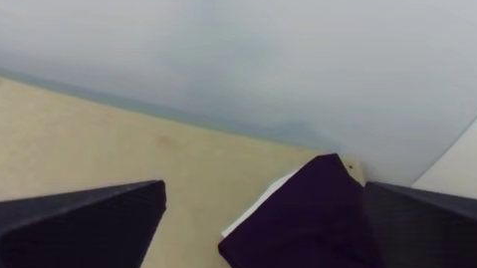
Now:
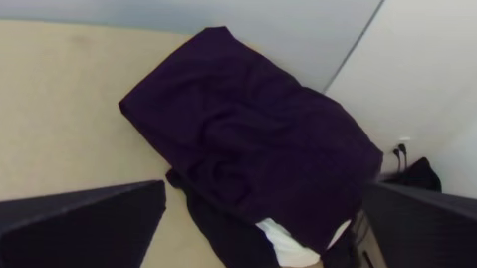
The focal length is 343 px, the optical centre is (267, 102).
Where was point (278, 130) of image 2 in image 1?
out of view
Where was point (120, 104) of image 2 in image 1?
[220, 246]
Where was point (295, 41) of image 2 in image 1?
[388, 145]
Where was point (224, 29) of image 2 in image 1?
[335, 156]
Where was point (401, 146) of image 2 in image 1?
hidden
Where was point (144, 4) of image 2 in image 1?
[238, 99]
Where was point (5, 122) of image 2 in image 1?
hidden
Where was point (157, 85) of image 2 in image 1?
[265, 232]
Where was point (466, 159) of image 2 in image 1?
out of view
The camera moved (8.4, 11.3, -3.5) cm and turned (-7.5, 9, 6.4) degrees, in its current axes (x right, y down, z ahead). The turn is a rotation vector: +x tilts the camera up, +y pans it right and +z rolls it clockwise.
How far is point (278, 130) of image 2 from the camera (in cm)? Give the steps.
Match in image 1: out of view, so can't triangulate
Estimated depth ~ 36.8 cm
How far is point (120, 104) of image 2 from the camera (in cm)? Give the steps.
Match in image 1: (220, 246)
Lens distortion: too large to triangulate
Estimated depth ~ 38.3 cm
